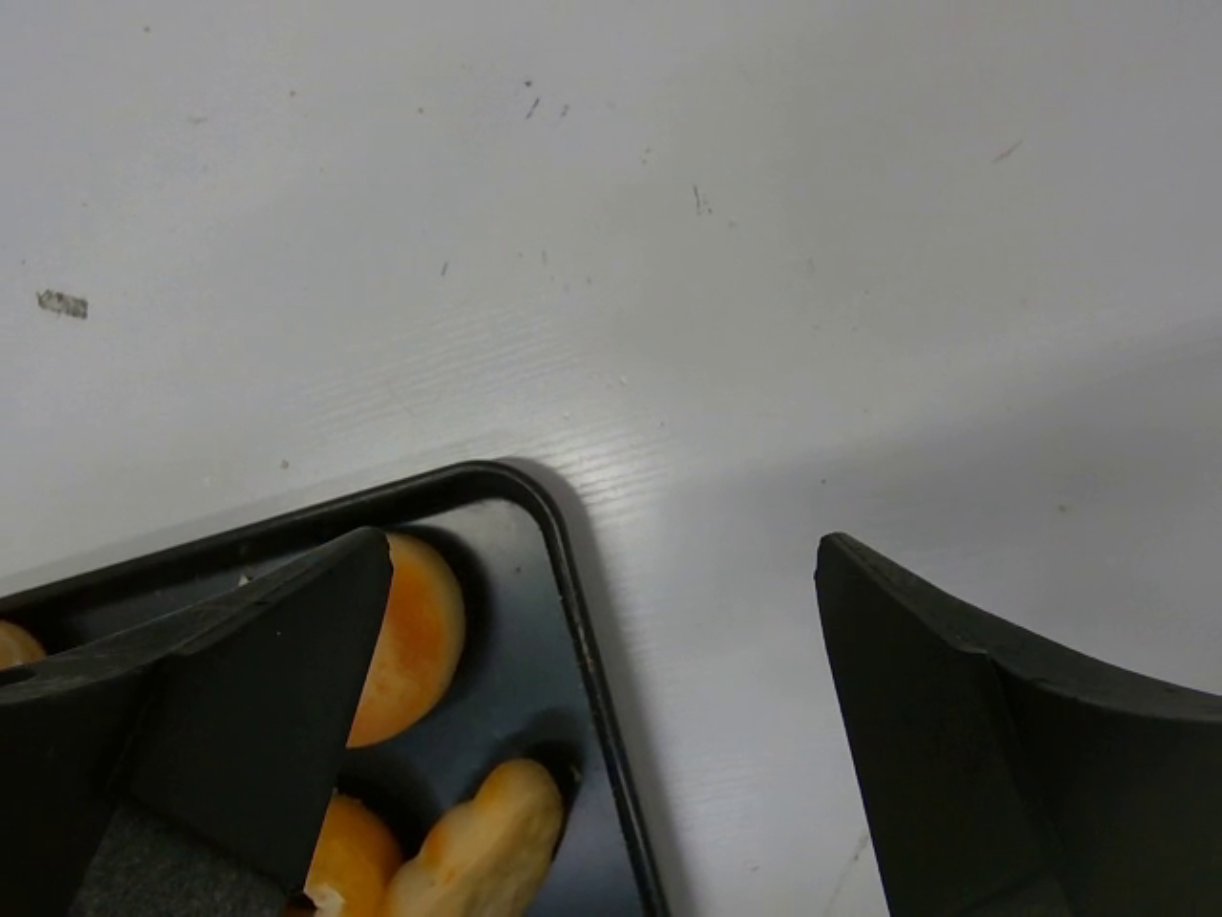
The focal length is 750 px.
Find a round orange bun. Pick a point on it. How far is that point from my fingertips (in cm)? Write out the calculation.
Where the fingertips would meet: at (598, 549), depth ≈ 14.9 cm
Round orange bun: at (417, 650), depth ≈ 30.0 cm
Ahead = object depth − fingertip depth = 30.0 − 14.9 = 15.1 cm
Right of the fingertips ≈ -7.9 cm
Down from the fingertips ≈ 6.0 cm
Total distance = √(ahead² + right² + down²) = √(15.1² + (-7.9)² + 6.0²) = 18.1 cm
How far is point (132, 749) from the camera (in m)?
0.075
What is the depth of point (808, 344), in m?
0.306
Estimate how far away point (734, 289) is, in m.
0.312
